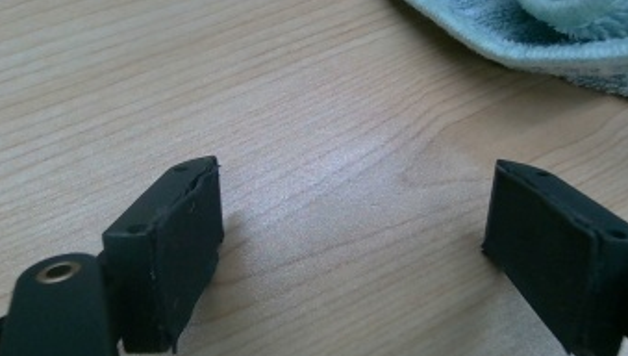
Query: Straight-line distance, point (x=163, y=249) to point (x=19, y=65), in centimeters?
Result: 10.9cm
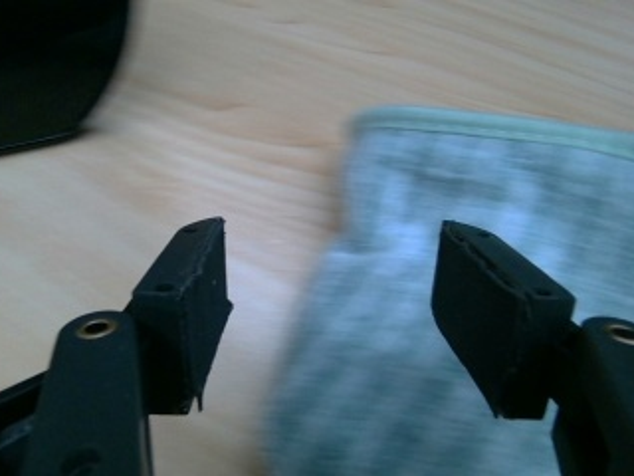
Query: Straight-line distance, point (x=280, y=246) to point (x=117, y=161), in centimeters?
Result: 8.5cm
